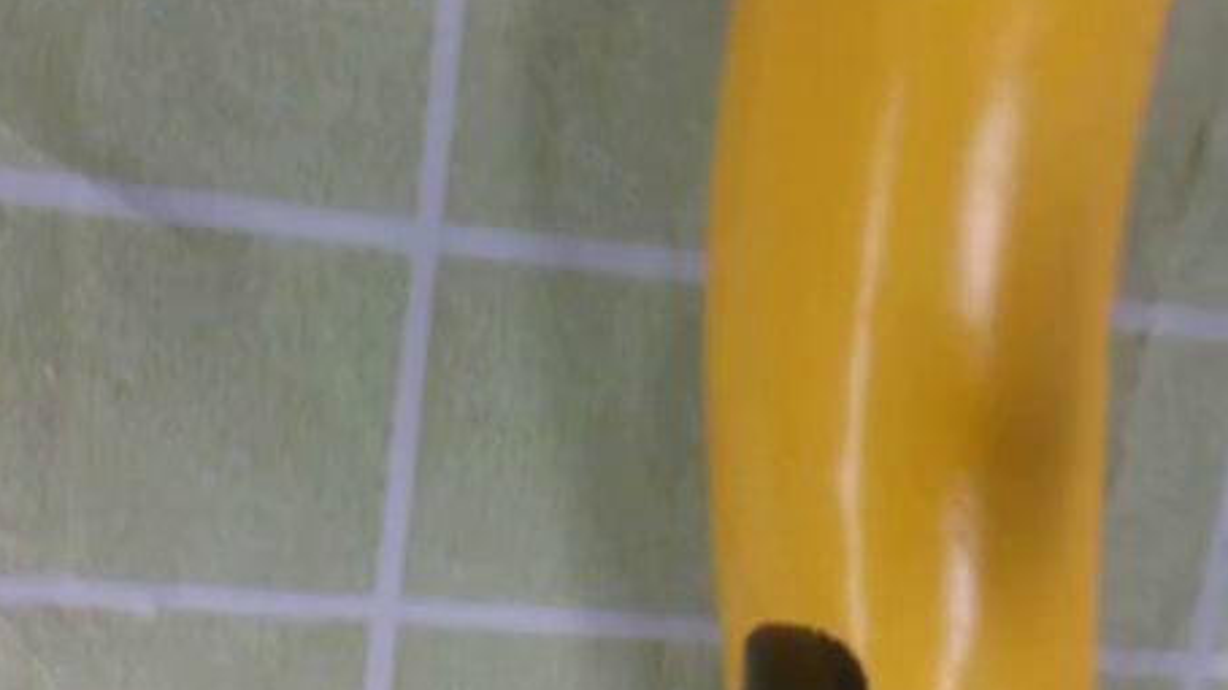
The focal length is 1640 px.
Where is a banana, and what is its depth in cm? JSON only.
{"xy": [948, 293], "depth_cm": 14.4}
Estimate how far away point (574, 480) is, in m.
0.184
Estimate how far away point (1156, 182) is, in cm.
18.9
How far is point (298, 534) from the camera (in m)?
0.180
